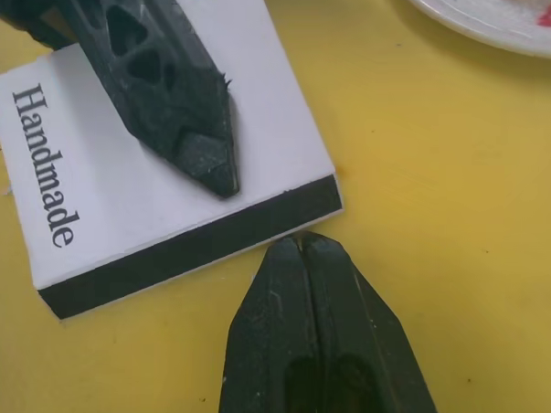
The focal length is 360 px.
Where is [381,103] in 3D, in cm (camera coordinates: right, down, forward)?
(3.6, -3.5, 12.1)

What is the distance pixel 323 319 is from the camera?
66mm

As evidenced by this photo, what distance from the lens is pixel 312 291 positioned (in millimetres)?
74

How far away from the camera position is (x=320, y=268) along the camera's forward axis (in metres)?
0.079

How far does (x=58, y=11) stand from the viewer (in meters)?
0.094

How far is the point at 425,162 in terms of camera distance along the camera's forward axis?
0.365 feet

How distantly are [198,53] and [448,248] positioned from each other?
0.277 feet

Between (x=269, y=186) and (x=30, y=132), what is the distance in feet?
0.223

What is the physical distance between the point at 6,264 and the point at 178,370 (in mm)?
61

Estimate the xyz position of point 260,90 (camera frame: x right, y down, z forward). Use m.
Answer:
(-0.004, -0.032, 0.099)

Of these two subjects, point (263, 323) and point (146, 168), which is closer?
point (263, 323)

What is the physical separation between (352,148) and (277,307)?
64 mm

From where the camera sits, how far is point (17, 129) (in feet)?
0.321

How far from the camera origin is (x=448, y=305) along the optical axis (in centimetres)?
9.3

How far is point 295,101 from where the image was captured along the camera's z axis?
99 millimetres

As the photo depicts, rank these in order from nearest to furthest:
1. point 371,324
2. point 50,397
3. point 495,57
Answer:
1. point 371,324
2. point 50,397
3. point 495,57

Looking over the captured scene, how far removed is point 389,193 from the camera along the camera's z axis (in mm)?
107

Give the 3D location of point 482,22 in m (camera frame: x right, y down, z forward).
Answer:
(0.070, -0.063, 0.121)

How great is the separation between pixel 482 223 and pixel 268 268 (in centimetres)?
6.6

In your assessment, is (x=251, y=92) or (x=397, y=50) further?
(x=397, y=50)

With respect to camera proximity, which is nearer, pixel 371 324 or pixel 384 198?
pixel 371 324

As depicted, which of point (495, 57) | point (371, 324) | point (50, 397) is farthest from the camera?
point (495, 57)
